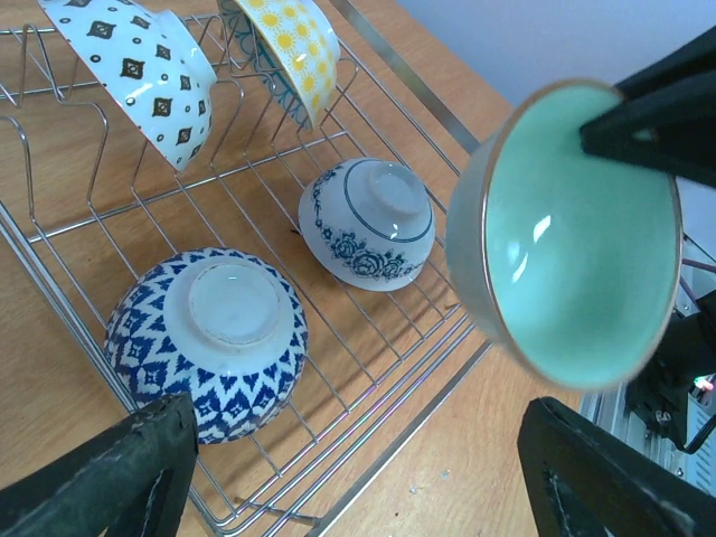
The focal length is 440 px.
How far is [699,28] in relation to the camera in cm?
55.1

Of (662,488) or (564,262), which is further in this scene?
(564,262)

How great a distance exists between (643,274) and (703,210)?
646 mm

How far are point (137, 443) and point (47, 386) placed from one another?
0.727 feet

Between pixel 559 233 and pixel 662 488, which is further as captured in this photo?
pixel 559 233

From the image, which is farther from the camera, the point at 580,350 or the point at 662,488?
the point at 580,350

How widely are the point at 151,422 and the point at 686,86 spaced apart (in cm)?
19.6

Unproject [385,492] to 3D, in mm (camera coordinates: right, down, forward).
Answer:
(21, 154, 295)

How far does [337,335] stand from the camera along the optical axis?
308 mm

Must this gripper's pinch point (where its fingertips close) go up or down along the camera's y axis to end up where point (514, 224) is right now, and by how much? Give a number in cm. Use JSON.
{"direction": "up", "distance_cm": 5.3}

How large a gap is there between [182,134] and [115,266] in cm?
10.2

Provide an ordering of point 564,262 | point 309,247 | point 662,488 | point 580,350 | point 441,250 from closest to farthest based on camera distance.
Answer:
point 662,488, point 580,350, point 564,262, point 309,247, point 441,250

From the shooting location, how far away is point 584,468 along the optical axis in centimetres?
6.9

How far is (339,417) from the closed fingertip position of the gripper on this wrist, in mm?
195

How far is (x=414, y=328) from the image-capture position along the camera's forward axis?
361 mm

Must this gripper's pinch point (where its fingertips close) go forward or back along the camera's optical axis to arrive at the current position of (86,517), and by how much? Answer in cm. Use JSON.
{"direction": "back", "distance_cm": 3.6}

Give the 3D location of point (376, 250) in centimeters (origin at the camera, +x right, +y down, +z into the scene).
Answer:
(1.6, -1.1, 31.6)

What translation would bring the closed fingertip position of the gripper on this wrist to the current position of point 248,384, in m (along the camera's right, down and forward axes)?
(-0.054, 0.027, 0.127)

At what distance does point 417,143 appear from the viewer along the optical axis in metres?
0.509

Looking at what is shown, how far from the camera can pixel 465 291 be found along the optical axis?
15.8 centimetres

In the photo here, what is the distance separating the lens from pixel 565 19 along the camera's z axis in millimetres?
611

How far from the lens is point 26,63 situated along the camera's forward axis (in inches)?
13.26

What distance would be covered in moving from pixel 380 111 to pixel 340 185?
225mm

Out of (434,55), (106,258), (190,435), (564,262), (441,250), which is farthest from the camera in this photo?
(434,55)

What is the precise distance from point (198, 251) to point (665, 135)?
233 millimetres

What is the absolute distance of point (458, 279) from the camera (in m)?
0.161

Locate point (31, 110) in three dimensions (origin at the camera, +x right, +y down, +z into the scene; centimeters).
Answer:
(-23.8, -11.4, 32.0)
